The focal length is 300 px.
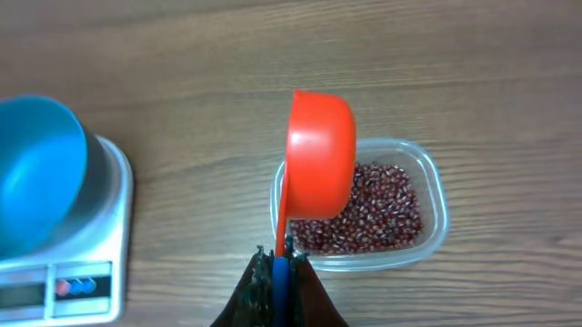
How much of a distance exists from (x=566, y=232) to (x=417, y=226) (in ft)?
0.58

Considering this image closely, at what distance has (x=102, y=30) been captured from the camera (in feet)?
1.55

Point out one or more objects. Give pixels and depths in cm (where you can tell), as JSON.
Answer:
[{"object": "clear tub", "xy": [436, 196]}, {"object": "blue bowl", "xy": [36, 173], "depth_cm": 34.7}, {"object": "scale", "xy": [100, 263], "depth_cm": 32.4}, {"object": "beans", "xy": [373, 204], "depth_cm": 30.0}]

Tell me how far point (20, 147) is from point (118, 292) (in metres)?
0.20

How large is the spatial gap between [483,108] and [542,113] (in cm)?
7.0

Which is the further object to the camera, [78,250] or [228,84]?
[228,84]

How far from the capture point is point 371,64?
1.345 feet

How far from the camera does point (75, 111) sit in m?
0.42

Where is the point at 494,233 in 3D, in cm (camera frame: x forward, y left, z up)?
(32.4, -22.8, -7.9)

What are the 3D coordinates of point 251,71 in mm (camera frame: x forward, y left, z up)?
(422, 53, 130)

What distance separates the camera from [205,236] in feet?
1.14

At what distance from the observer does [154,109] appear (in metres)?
0.41

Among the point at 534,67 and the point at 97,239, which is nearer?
the point at 97,239

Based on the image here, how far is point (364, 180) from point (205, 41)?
0.32m

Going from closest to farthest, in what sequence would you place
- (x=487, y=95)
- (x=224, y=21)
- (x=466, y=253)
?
(x=466, y=253) < (x=487, y=95) < (x=224, y=21)

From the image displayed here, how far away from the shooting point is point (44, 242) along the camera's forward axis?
26.2 cm

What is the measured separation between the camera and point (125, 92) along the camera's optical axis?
0.43 m

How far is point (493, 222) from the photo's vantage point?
328 millimetres
